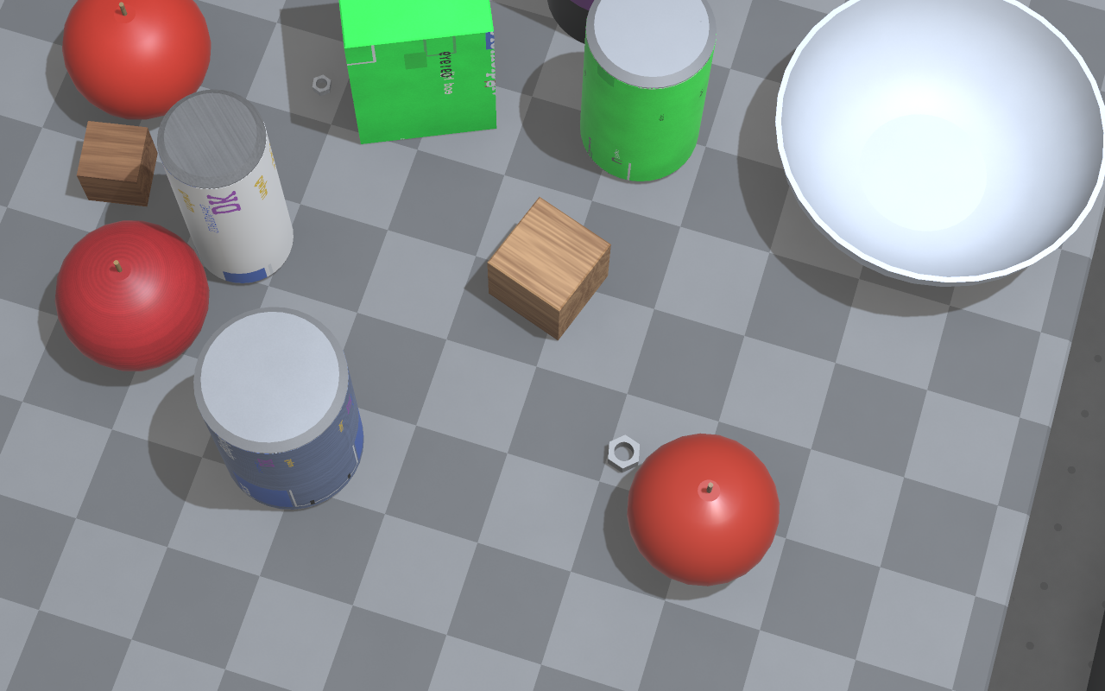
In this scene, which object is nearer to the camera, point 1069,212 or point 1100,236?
point 1069,212

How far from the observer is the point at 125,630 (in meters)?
1.053

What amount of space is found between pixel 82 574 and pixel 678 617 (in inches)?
12.12

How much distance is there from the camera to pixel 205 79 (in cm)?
115.9

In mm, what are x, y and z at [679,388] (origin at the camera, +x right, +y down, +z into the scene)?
(68, 23, 1101)

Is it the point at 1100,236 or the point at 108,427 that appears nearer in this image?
the point at 108,427

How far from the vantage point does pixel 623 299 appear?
111.7 cm

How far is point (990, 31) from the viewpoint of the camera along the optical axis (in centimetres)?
113.3

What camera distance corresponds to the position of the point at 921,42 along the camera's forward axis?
114.5 cm

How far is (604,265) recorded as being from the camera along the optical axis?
1097mm

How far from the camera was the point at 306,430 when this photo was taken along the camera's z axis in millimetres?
975

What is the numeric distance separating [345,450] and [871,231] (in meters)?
0.314

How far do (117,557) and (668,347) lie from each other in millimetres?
310

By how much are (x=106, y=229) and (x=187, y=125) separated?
91 mm

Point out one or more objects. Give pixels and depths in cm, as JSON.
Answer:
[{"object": "can", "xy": [280, 407], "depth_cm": 97.9}, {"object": "box", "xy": [419, 66], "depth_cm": 106.9}]

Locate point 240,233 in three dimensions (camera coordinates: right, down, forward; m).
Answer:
(-0.159, -0.057, 1.051)

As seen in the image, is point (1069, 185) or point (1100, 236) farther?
point (1100, 236)

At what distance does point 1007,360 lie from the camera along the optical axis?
3.636ft
